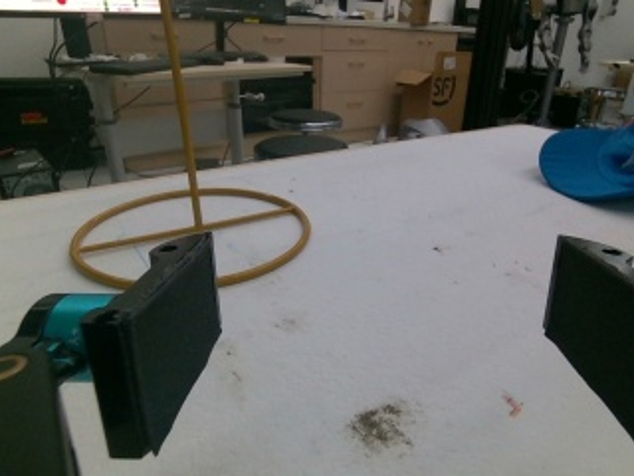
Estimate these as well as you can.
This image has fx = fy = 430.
Given 50 cm, is pixel 319,308 nearer the camera than that? (yes/no)
Answer: Yes.
Say the depth of pixel 56,201.
Answer: 36.7 cm.
How distant is pixel 56,201 from pixel 319,308?
Answer: 26.5 cm.
Give the depth of pixel 40,363 relative to the camera.
Answer: 6.1 cm.
In terms of distance from the camera, by what margin does pixel 232,231 exceed pixel 319,266?
Answer: 4.6 cm.
Distance, pixel 319,266 to pixel 40,363?
Answer: 21.5 cm.
What depth does the camera see pixel 0,54 at?
Answer: 258.1 cm.
How far apart, point to point, are pixel 0,54 and pixel 268,181?
Answer: 297.3 cm.
